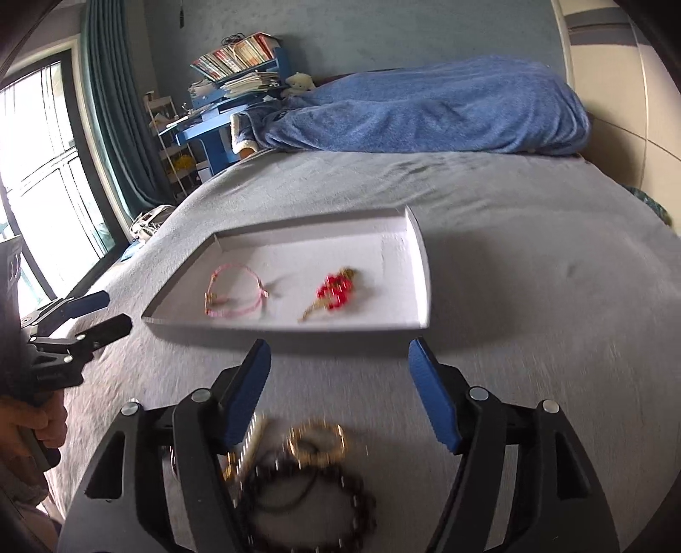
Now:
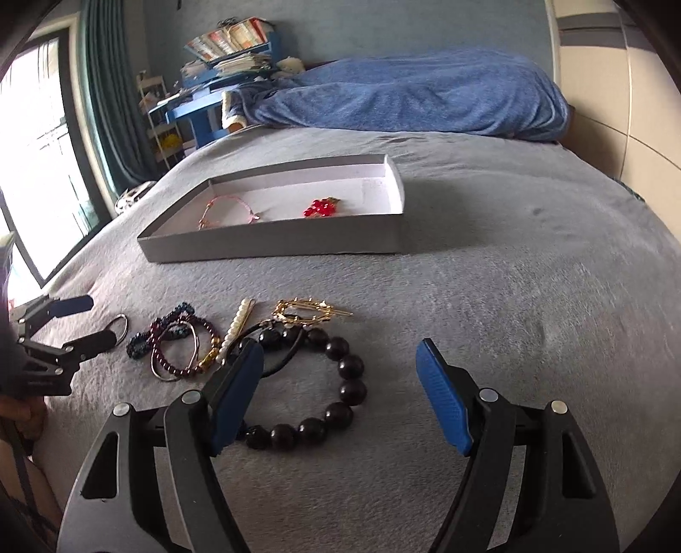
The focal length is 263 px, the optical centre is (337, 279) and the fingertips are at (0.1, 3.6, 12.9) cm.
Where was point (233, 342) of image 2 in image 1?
[249, 468]
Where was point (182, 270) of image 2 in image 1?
[191, 357]
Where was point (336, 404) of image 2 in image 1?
[348, 538]
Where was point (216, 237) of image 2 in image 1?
[223, 331]
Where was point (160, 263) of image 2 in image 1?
[168, 341]
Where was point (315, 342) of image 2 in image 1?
[329, 475]
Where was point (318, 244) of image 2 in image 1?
[333, 349]
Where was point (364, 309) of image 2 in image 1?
[381, 433]
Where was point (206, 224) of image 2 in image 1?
[213, 299]
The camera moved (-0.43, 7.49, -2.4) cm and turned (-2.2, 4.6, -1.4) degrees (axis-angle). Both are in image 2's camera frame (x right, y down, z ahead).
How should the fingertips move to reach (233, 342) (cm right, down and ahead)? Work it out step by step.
In image 1: (249, 468)
Lens distortion: too large to triangulate
Depth by eye ~ 16.0 cm
Right of the camera ~ -6.9 cm
Down from the camera ~ 4.1 cm
From the fingertips = (right, down, depth) - fingertips = (-6.9, 4.1, 16.0) - (0.1, 3.6, 12.9) = (-7.0, 0.5, 3.1) cm
Between the fingers? no
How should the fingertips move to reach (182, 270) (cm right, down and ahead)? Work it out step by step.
In image 1: (191, 357)
Lens distortion: too large to triangulate
Depth by eye ~ 23.9 cm
Right of the camera ~ -16.1 cm
Down from the camera ~ -0.9 cm
From the fingertips = (right, down, depth) - fingertips = (-16.1, -0.9, 23.9) - (0.1, 3.6, 12.9) = (-16.2, -4.5, 11.0) cm
Between the fingers? no
